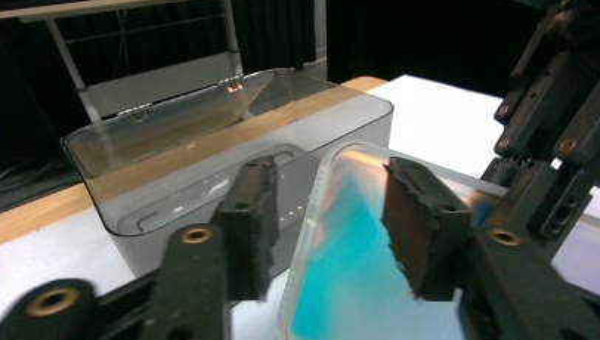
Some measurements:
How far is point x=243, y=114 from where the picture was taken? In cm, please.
Looks like 36.7 cm.
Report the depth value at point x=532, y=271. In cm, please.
Depth: 5.6 cm.
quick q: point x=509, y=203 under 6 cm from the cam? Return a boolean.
false
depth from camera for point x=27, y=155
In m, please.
Somewhere near 1.396 m.
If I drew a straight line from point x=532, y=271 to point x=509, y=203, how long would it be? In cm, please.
Around 4.4 cm.
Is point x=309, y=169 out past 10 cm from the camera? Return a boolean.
true
